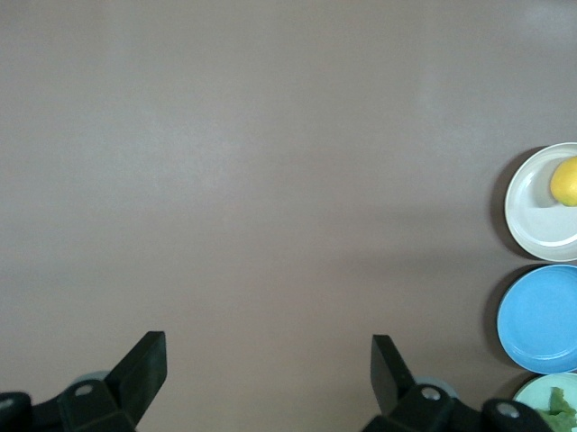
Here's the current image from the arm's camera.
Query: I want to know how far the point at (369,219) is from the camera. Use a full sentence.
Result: The image puts the point at (369,219) at a depth of 584 millimeters.
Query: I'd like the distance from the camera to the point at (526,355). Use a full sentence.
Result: The camera sees the point at (526,355) at a depth of 600 millimeters.
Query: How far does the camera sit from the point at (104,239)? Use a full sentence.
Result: The distance from the camera to the point at (104,239) is 587 millimeters.
